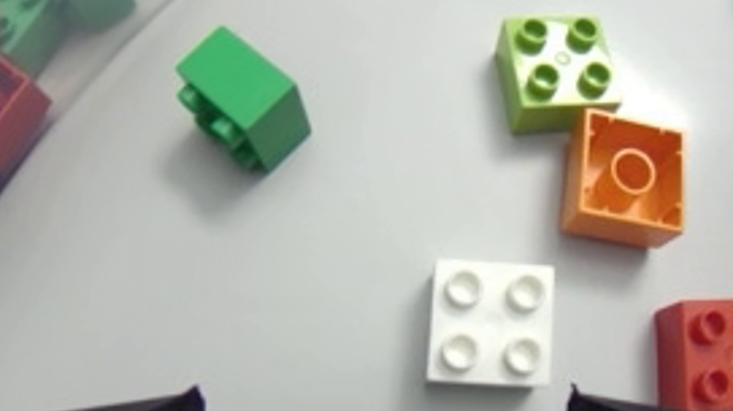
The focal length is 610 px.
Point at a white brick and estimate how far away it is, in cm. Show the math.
Pixel: (493, 323)
Opposite edges: (428, 320), (552, 328)
Span in the image = √((552 - 428)² + (328 - 320)²) = 124 px
Actual span ≈ 3.2 cm
Depth = focal length × actual span / span in the image = 610 × 3.2 / 124 = 15.7 cm
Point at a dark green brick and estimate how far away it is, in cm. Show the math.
Pixel: (244, 95)
Opposite edges: (209, 132), (276, 65)
Span in the image = √((276 - 209)² + (132 - 65)²) = 95 px
Actual span ≈ 2.5 cm
Depth = focal length × actual span / span in the image = 610 × 2.5 / 95 = 16.1 cm
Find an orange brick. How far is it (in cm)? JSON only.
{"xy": [628, 174], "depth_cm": 16.7}
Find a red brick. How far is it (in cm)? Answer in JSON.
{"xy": [715, 350], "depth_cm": 14.9}
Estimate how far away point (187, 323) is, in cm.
17.4
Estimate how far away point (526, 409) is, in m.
0.165
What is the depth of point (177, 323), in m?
0.174
